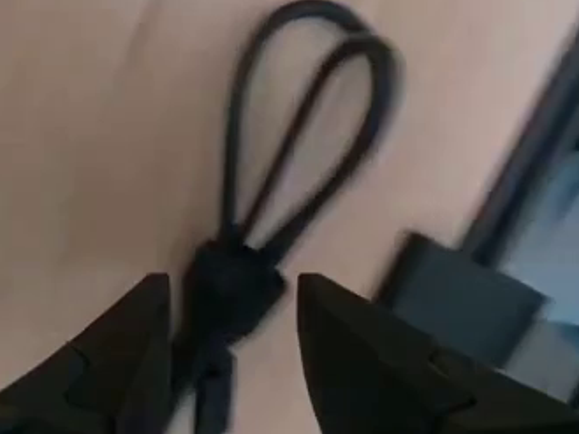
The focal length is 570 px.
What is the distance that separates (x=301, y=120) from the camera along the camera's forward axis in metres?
0.126

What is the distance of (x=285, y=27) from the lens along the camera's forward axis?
4.67 inches

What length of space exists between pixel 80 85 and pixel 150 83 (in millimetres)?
14

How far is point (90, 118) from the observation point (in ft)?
0.344

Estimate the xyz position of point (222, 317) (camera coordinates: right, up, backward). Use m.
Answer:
(-0.015, -0.023, -0.128)

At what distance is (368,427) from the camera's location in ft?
0.259

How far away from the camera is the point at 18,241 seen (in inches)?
4.20

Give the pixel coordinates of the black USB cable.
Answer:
(278, 146)

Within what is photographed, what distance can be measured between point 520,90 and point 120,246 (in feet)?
0.362

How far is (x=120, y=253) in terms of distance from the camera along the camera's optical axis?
0.390 feet

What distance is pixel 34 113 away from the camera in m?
0.099

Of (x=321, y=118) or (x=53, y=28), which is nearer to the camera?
(x=53, y=28)

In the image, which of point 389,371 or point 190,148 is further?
point 190,148

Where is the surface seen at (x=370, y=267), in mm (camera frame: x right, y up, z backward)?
(20, -13, -157)

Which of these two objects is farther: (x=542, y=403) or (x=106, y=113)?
(x=106, y=113)

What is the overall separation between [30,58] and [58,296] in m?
0.050

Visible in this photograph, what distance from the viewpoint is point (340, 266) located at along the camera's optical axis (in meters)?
0.152

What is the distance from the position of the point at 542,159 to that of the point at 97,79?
4.92 inches
